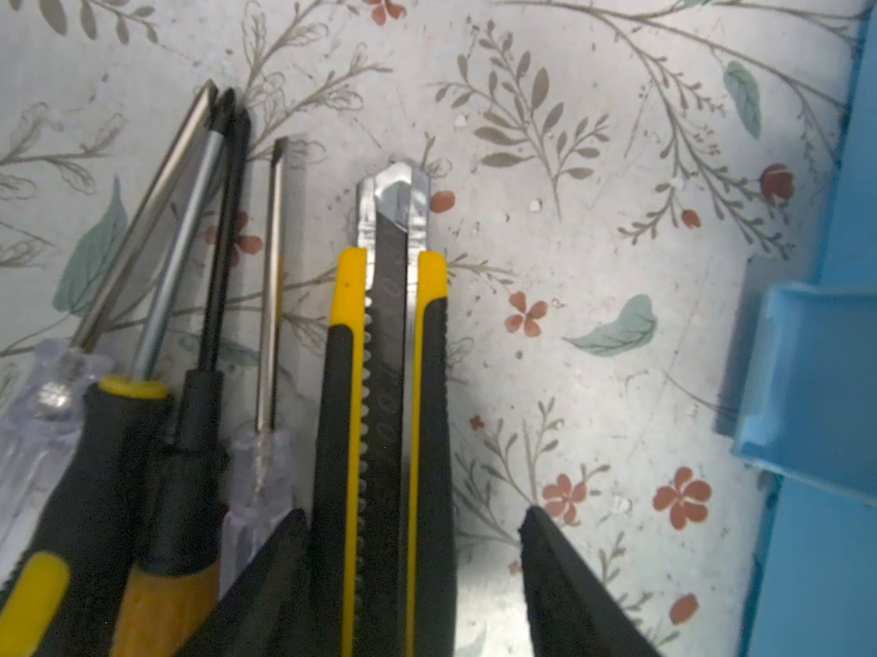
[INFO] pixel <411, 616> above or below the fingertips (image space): below
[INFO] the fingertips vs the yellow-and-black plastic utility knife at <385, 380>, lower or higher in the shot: lower
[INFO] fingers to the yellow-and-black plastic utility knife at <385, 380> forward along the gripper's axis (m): 0.019
